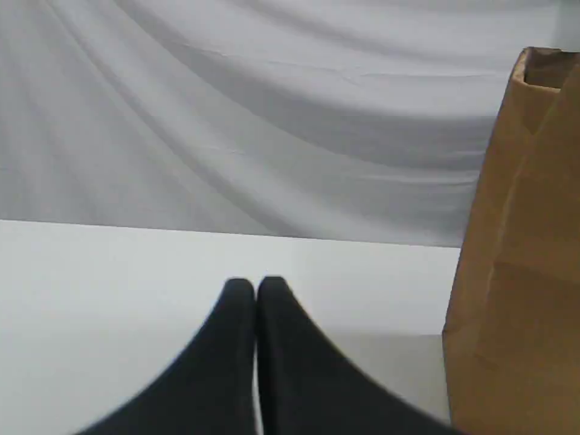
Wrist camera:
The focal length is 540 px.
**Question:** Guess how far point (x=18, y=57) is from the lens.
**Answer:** 1.084 m

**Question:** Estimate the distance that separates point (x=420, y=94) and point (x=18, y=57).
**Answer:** 0.861 m

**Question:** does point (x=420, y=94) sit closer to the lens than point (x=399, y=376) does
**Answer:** No

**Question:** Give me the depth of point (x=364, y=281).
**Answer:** 0.594 m

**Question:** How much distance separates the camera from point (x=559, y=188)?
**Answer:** 0.334 m

